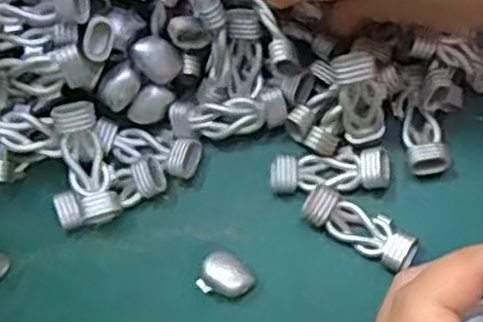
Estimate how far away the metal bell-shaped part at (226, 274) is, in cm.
28.0
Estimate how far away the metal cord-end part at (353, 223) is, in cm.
28.1
